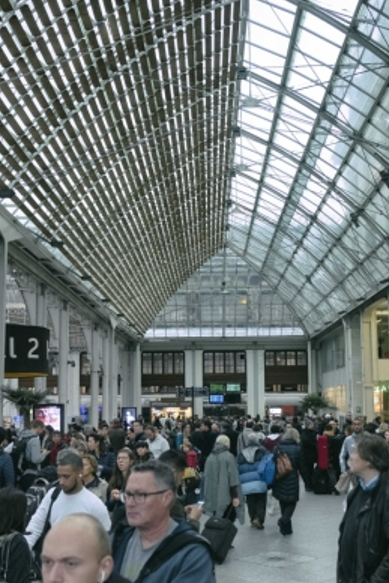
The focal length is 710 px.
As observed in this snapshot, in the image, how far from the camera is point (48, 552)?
2.13 meters

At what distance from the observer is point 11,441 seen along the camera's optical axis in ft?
46.2

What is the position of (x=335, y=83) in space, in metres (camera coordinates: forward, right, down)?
(23.06, 4.50, -6.61)

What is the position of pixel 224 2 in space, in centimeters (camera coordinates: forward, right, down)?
(1829, 76, -721)

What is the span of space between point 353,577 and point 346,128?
2168cm

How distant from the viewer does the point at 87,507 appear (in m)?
5.30

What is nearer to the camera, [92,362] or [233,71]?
[233,71]

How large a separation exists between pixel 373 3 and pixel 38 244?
38.8 feet

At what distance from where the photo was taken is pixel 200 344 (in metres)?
57.8

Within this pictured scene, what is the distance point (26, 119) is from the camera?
55.9ft

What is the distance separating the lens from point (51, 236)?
23.1 metres

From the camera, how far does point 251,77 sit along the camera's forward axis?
24.5 m

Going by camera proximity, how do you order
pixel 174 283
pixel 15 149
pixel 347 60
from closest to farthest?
pixel 15 149 < pixel 347 60 < pixel 174 283

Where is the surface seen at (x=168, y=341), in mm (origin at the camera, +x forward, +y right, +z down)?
(56953, -2047, 4061)

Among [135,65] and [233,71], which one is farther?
[233,71]

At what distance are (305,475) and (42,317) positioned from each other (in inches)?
457

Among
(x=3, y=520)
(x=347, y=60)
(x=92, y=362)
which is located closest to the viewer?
(x=3, y=520)

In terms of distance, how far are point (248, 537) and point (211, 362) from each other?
1873 inches

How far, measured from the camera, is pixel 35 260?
2447cm

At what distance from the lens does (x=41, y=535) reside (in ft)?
17.5

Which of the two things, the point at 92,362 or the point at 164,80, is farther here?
the point at 92,362

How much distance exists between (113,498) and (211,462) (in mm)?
3737

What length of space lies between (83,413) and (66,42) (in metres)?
34.6
